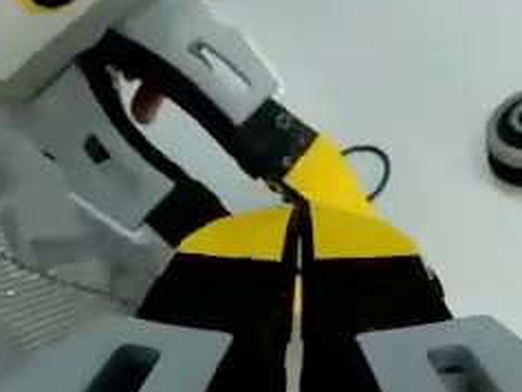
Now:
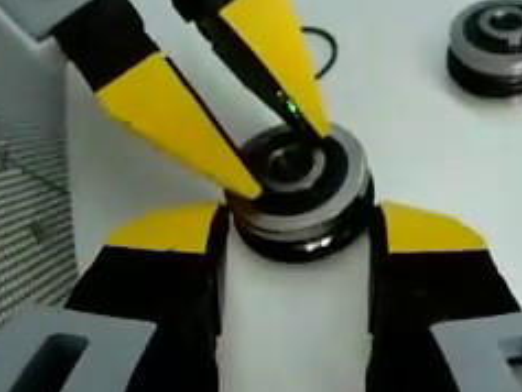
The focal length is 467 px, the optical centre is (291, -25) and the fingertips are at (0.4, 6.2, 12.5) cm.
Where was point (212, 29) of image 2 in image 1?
[279, 188]
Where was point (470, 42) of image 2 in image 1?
[505, 143]
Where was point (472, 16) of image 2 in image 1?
[503, 116]
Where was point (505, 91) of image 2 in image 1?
out of view
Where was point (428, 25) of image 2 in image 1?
[464, 124]
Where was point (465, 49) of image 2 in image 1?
[503, 150]
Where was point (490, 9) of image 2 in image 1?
[517, 105]
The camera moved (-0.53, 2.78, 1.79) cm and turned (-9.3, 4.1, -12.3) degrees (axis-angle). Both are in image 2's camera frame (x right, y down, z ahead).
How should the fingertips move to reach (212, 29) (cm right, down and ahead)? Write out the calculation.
Same point in image 1: (279, 188)
Lens distortion: too large to triangulate
Depth ≈ 13.4 cm
Right of the camera = (x - centre x) * depth / focal length = (212 - 291) * 13.4 / 467 = -2.3 cm
Down from the camera = (y - centre y) * depth / focal length = (29 - (-25)) * 13.4 / 467 = 1.5 cm
From the fingertips = (right, down, depth) - fingertips = (-2.3, 1.5, 13.4) - (0.4, 6.2, 12.5) = (-2.7, -4.7, 0.9) cm
Would closing now pinch that exact spot? no
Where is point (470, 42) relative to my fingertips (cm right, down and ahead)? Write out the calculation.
Same point in image 1: (505, 143)
Lens distortion: too large to triangulate
Depth ≈ 15.2 cm
Right of the camera ≈ 6.2 cm
Down from the camera ≈ 2.3 cm
From the fingertips = (right, down, depth) - fingertips = (6.2, 2.3, 15.2) - (0.4, 6.2, 12.5) = (5.8, -3.9, 2.7) cm
Would closing now pinch that exact spot? no
